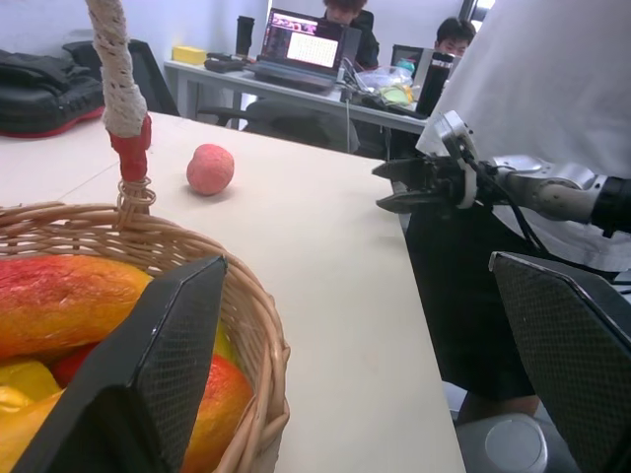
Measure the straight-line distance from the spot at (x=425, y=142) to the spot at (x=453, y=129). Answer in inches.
About 6.7 inches, straight-line.
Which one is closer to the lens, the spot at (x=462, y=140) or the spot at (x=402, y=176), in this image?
The spot at (x=462, y=140) sits closer.
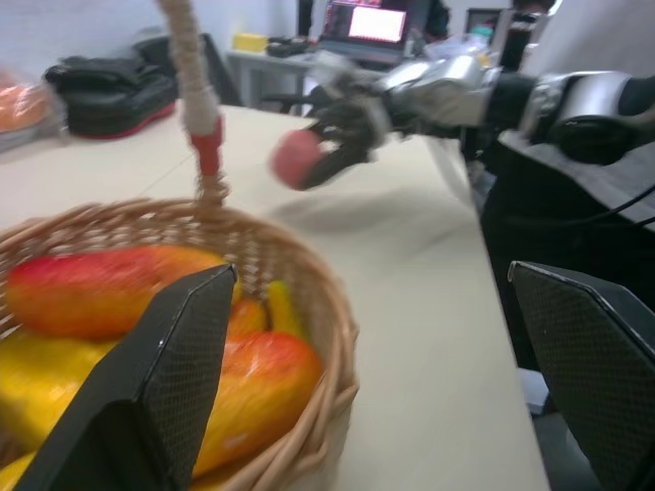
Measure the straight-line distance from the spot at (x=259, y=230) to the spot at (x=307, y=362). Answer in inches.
About 3.5 inches, straight-line.
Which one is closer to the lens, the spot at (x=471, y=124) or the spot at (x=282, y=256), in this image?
The spot at (x=282, y=256) sits closer.
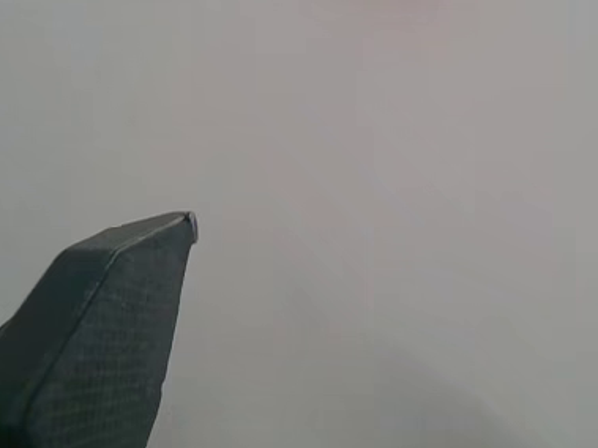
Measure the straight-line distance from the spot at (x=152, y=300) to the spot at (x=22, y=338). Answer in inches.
About 0.9 inches, straight-line.
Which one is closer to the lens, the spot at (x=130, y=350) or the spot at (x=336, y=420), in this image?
The spot at (x=130, y=350) sits closer.
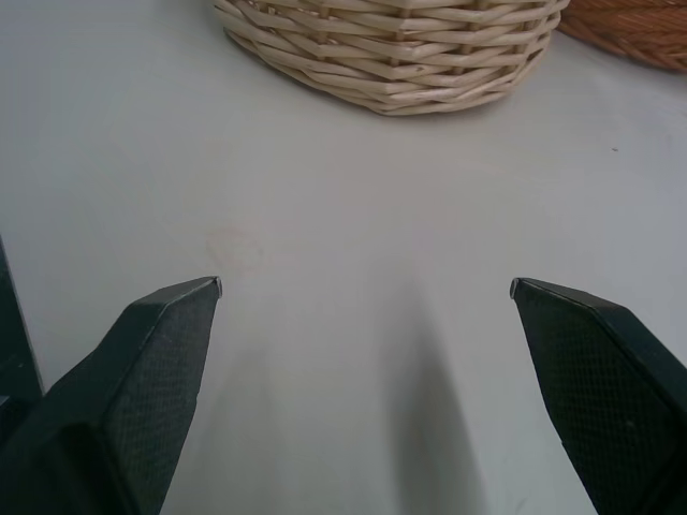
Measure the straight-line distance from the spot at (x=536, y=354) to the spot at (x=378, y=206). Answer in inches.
About 3.7 inches, straight-line.
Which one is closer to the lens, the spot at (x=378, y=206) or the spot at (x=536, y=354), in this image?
The spot at (x=536, y=354) sits closer.
